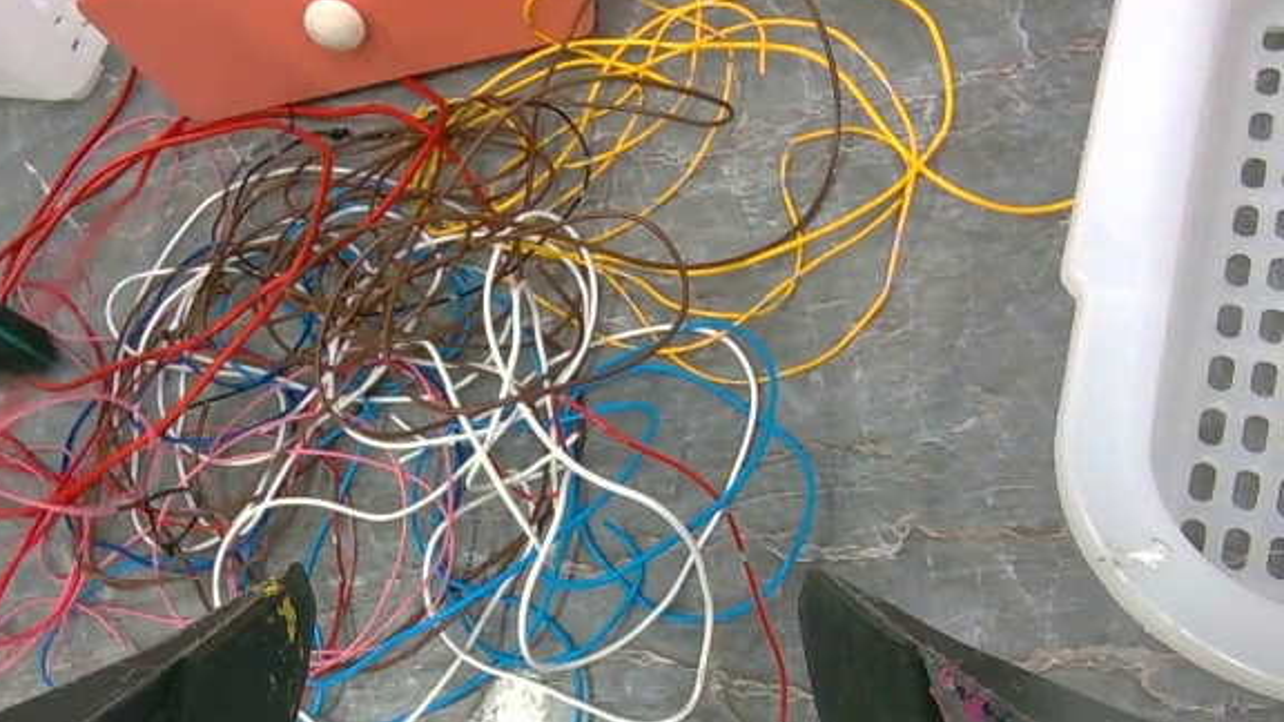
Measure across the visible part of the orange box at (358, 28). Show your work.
Physical size ~ 16.0 cm
Opposite edges: (99, 28), (527, 28)
Size in the image = 527 - 99 = 428 px
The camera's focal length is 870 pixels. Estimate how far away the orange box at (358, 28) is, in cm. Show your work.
Distance from the camera = focal length * physical size / size in the image = 870 * 16.0 / 428 = 32.5 cm
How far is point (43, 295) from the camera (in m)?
0.38
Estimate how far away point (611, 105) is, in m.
0.32
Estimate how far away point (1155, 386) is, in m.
0.14
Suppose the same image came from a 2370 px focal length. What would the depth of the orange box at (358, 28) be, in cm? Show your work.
Distance from the camera = focal length * physical size / size in the image = 2370 * 16.0 / 428 = 88.6 cm
